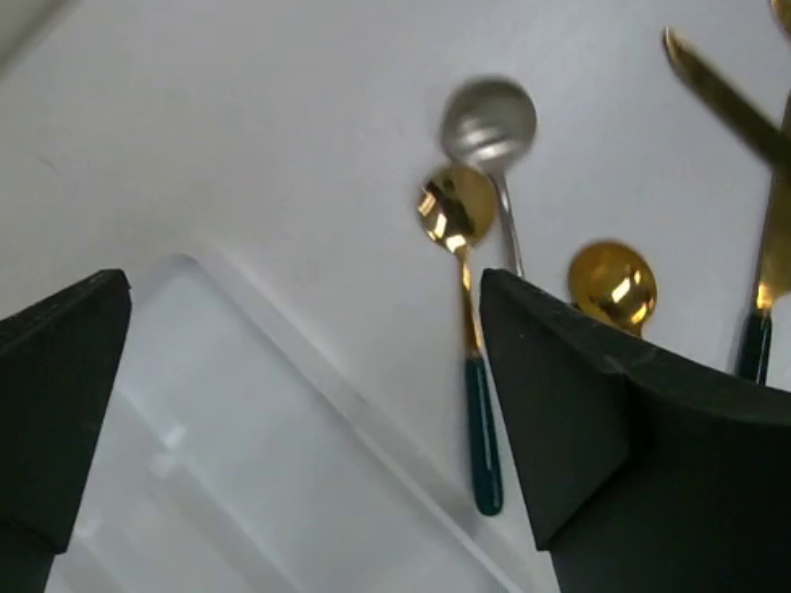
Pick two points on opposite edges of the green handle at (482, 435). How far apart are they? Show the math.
True span ≈ 8.3 cm
Endpoints: (475, 356), (489, 514)
Apparent span = √((489 − 475)² + (514 − 356)²) = 159 px
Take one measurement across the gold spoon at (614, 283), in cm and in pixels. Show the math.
True span ≈ 4.5 cm
Endpoints: (572, 264), (654, 302)
Apparent span = √((654 − 572)² + (302 − 264)²) = 90 px
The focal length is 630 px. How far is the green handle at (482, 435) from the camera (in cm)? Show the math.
Depth = focal length × true span ÷ apparent span = 630 × 8.3 ÷ 159 = 32.9 cm
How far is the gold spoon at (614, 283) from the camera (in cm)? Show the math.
Depth = focal length × true span ÷ apparent span = 630 × 4.5 ÷ 90 = 31.5 cm
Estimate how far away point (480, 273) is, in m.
0.34
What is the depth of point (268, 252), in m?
0.36
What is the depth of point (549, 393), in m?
0.10
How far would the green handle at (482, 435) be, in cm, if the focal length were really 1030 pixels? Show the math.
Depth = focal length × true span ÷ apparent span = 1030 × 8.3 ÷ 159 = 53.8 cm
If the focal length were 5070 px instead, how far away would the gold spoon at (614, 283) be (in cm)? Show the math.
Depth = focal length × true span ÷ apparent span = 5070 × 4.5 ÷ 90 = 253.5 cm
